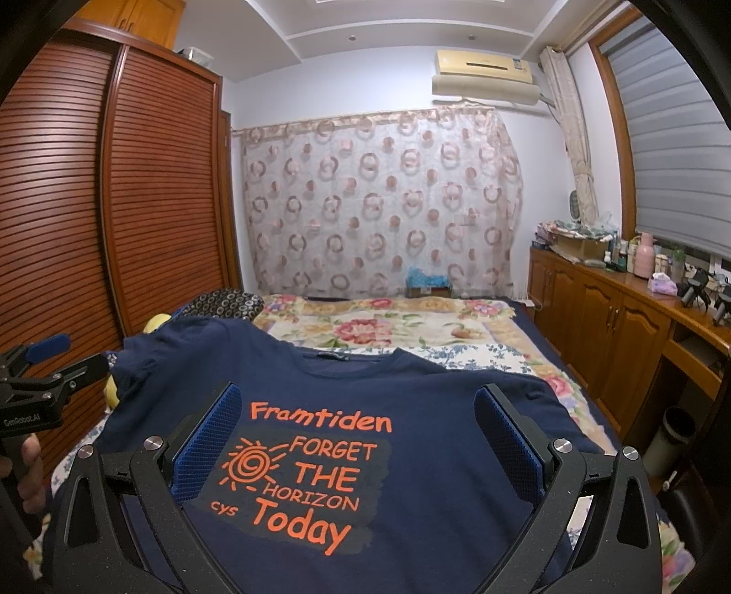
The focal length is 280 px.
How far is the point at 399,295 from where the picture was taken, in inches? 88.5 inches
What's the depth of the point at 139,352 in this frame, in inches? 15.1 inches
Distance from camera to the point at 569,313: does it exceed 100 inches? nope
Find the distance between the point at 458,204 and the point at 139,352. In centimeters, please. 211.8 centimeters
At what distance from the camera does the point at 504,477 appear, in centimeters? 21.1 centimeters
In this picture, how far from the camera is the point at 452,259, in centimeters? 208.5 centimeters
